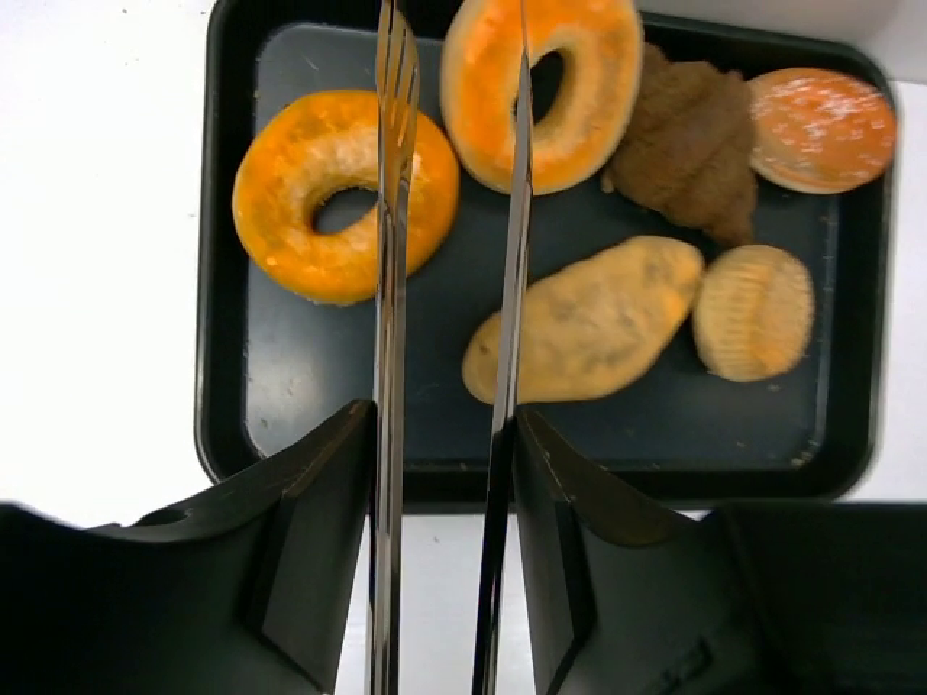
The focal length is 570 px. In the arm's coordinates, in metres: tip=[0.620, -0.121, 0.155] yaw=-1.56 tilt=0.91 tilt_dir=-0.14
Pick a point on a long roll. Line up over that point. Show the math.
Long roll: at (594, 319)
Spot straight below the gripper: (401, 390)
Offset right in the image ≈ 0.081 m
Offset up in the image ≈ 0.033 m
Image right, in the arm's axes = (cos(yaw), sin(yaw)) = (cos(-1.56), sin(-1.56)) = (0.011, -1.000)
Image up, in the arm's axes = (-sin(yaw), cos(yaw)) = (1.000, 0.011)
Move = offset right · image right + offset up · image up = 0.081 · (0.011, -1.000) + 0.033 · (1.000, 0.011) = (0.034, -0.081) m
Target = tip + move = (0.620, -0.121) + (0.034, -0.081) = (0.654, -0.202) m
Length of the move = √(0.034² + (-0.081)²) = 0.088 m
Lined up before the move (within 0.02 m)? 0.088 ≥ 0.02, so no
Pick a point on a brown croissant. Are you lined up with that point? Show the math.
Brown croissant: at (695, 144)
Spot straight below the gripper: (401, 390)
Offset right in the image ≈ 0.123 m
Offset up in the image ≈ 0.111 m
Image right, in the arm's axes = (cos(yaw), sin(yaw)) = (cos(-1.56), sin(-1.56)) = (0.011, -1.000)
Image up, in the arm's axes = (-sin(yaw), cos(yaw)) = (1.000, 0.011)
Move = offset right · image right + offset up · image up = 0.123 · (0.011, -1.000) + 0.111 · (1.000, 0.011) = (0.112, -0.122) m
Target = tip + move = (0.620, -0.121) + (0.112, -0.122) = (0.732, -0.243) m
Length of the move = √(0.112² + (-0.122)²) = 0.166 m
Lined up (within 0.02 m)? 0.166 ≥ 0.02, so no
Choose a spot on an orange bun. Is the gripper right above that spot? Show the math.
Orange bun: at (823, 128)
Spot straight below the gripper: (401, 390)
Offset right in the image ≈ 0.191 m
Offset up in the image ≈ 0.125 m
Image right, in the arm's axes = (cos(yaw), sin(yaw)) = (cos(-1.56), sin(-1.56)) = (0.011, -1.000)
Image up, in the arm's axes = (-sin(yaw), cos(yaw)) = (1.000, 0.011)
Move = offset right · image right + offset up · image up = 0.191 · (0.011, -1.000) + 0.125 · (1.000, 0.011) = (0.127, -0.190) m
Target = tip + move = (0.620, -0.121) + (0.127, -0.190) = (0.747, -0.311) m
Length of the move = √(0.127² + (-0.190)²) = 0.229 m
Lined up (within 0.02 m)? 0.229 ≥ 0.02, so no
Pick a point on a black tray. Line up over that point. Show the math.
Black tray: at (217, 290)
Spot straight below the gripper: (401, 390)
Offset right in the image ≈ -0.081 m
Offset up in the image ≈ 0.044 m
Image right, in the arm's axes = (cos(yaw), sin(yaw)) = (cos(-1.56), sin(-1.56)) = (0.011, -1.000)
Image up, in the arm's axes = (-sin(yaw), cos(yaw)) = (1.000, 0.011)
Move = offset right · image right + offset up · image up = -0.081 · (0.011, -1.000) + 0.044 · (1.000, 0.011) = (0.043, 0.081) m
Target = tip + move = (0.620, -0.121) + (0.043, 0.081) = (0.663, -0.040) m
Length of the move = √(0.043² + 0.081²) = 0.092 m
Lined up before the move (within 0.02 m)? 0.092 ≥ 0.02, so no
